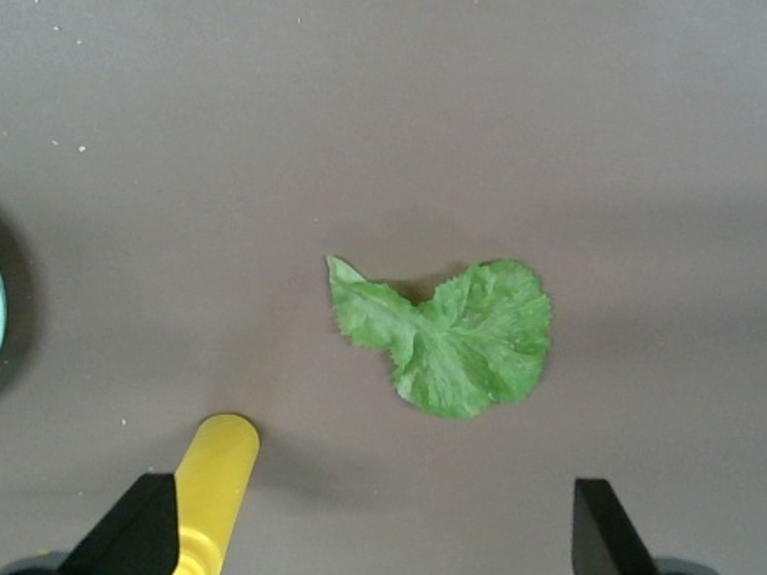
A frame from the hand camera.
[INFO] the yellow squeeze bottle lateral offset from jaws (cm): 12 to the left
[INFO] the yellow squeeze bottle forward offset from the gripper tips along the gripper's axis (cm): 26
